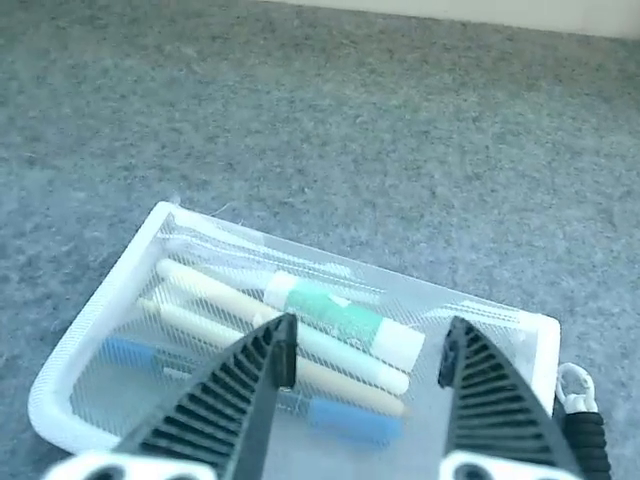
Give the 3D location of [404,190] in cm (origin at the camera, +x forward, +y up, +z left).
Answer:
(29.2, 3.2, -4.7)

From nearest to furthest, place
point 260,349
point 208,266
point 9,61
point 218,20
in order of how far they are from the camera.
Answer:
point 260,349, point 208,266, point 9,61, point 218,20

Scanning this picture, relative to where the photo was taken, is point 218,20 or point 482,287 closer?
point 482,287

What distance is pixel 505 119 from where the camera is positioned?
1.124ft

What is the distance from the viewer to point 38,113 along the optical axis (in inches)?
12.50

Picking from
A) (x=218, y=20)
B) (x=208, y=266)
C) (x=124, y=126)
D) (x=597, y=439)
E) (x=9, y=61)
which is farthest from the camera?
(x=218, y=20)

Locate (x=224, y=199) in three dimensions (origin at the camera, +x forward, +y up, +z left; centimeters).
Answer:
(28.0, 2.5, 6.7)

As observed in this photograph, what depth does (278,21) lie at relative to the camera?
1.336 feet

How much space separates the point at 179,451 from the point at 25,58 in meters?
0.393

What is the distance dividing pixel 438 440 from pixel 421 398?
0.019 metres

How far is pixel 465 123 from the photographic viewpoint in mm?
337

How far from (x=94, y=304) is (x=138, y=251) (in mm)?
33

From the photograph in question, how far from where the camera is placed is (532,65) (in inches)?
15.34

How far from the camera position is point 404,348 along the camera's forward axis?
0.220 m

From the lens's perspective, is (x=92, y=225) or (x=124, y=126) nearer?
(x=92, y=225)

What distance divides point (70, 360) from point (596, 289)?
27.3cm

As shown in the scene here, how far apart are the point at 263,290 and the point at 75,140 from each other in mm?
176

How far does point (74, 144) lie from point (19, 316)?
127mm

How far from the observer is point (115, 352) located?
21.8 cm

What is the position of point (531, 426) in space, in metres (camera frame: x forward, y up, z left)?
(0.082, -0.034, -0.036)

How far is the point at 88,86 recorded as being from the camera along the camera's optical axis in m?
0.338

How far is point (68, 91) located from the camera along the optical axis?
33.3 cm

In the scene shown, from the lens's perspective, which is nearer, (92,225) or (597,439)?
(597,439)
